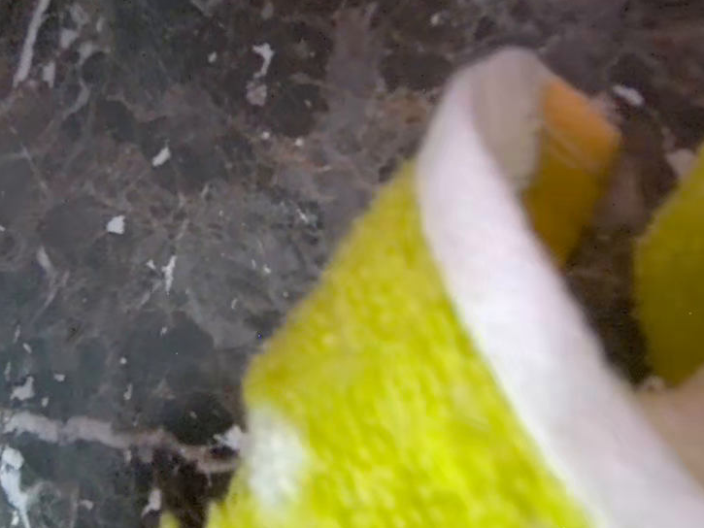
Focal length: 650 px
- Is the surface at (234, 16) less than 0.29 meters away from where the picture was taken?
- Yes.
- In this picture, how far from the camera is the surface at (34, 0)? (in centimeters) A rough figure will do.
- It's roughly 18 centimeters from the lens.
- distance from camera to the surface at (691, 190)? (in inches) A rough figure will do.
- Close to 3 inches.
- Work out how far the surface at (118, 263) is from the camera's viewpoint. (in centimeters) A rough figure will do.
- 15 centimeters from the camera.
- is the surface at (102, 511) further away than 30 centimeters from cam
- No.
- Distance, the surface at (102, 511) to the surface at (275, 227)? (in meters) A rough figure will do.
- I get 0.07 meters.
